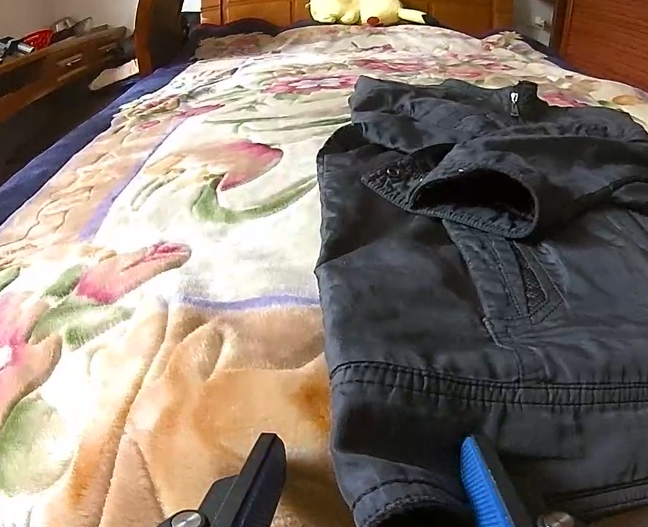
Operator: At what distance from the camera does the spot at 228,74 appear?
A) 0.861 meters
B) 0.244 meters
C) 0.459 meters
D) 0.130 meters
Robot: A
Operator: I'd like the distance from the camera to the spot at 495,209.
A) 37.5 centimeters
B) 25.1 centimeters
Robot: B
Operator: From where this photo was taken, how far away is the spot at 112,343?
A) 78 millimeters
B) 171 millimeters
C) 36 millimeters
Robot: B
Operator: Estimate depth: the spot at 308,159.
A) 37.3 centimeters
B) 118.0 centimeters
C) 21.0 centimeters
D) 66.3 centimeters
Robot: A
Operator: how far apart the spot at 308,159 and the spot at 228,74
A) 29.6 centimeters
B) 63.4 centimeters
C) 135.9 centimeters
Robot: B
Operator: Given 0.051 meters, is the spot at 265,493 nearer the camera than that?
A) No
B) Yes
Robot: A
